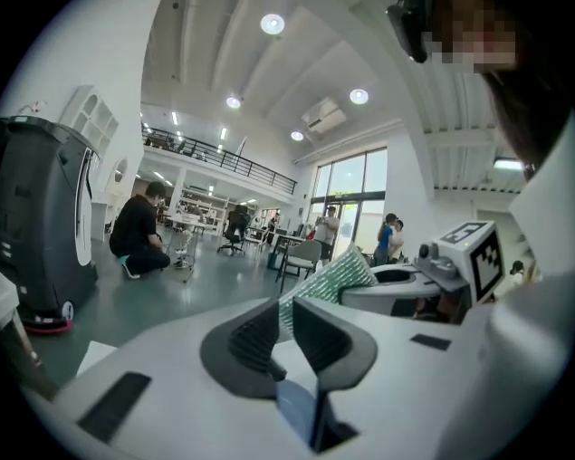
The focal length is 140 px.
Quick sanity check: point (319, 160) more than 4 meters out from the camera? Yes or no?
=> Yes.
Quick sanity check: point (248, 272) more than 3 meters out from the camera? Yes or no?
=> No.
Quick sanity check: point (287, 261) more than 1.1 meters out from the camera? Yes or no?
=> Yes.
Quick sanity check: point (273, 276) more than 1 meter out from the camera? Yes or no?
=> Yes.
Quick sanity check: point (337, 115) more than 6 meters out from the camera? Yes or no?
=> No.
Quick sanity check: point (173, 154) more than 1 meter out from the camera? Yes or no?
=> Yes.
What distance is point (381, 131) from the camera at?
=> 3.21 meters.
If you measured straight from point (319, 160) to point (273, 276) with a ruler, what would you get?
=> 5.53 meters.
